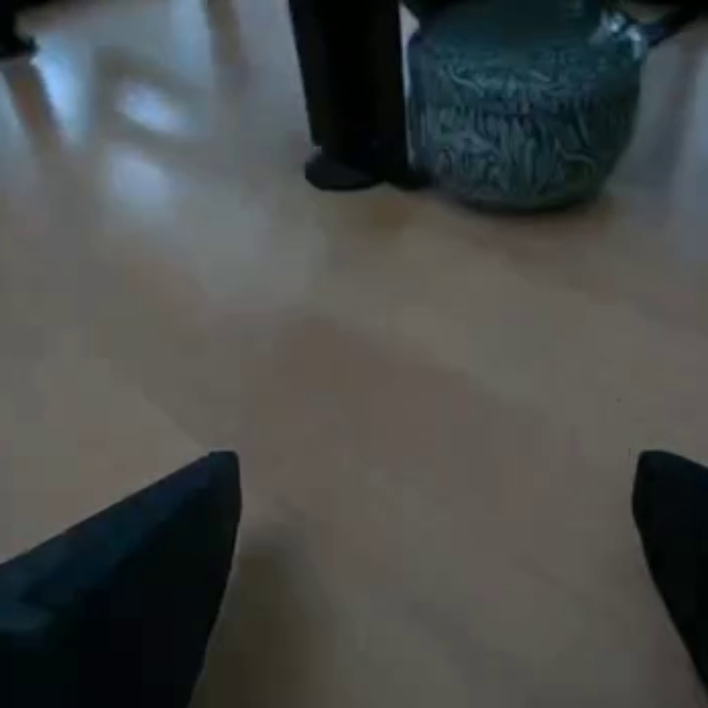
From the end effector fingertips to the mug located at column 519, row 100 it is 4.0 in.
